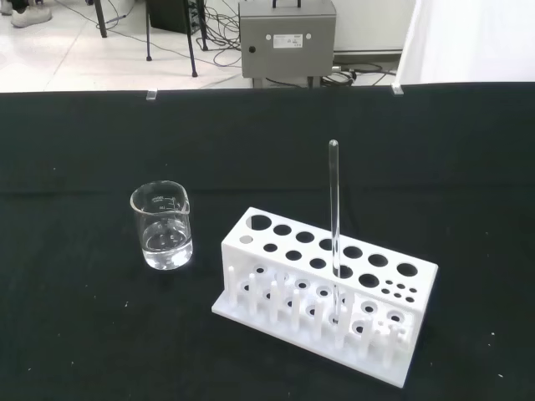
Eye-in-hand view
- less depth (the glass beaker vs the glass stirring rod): glass stirring rod
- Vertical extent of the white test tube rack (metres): 0.092
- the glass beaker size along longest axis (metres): 0.115
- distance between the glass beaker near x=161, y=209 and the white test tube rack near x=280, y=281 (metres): 0.201
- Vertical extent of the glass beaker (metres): 0.098
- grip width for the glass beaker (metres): 0.062
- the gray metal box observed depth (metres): 2.484
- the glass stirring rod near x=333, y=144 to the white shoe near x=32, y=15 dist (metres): 3.529
